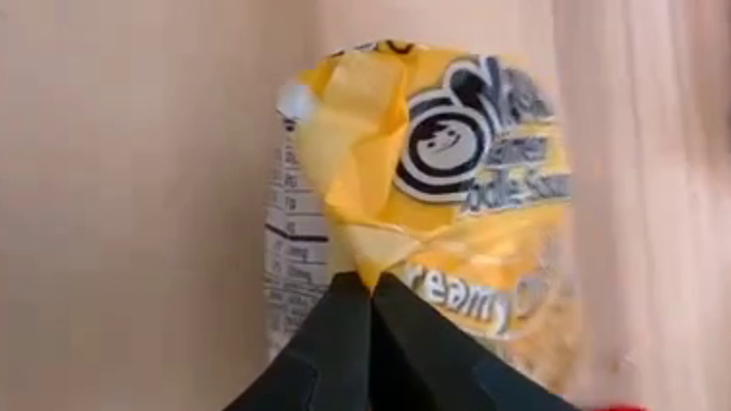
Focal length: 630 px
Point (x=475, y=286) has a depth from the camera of 4.8 in.
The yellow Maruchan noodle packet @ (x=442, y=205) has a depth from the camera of 4.6 in.
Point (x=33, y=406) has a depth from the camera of 5.2 in.
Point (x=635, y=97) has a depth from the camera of 11.1 in.
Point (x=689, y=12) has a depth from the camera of 12.4 in.
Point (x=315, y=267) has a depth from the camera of 4.5 in.
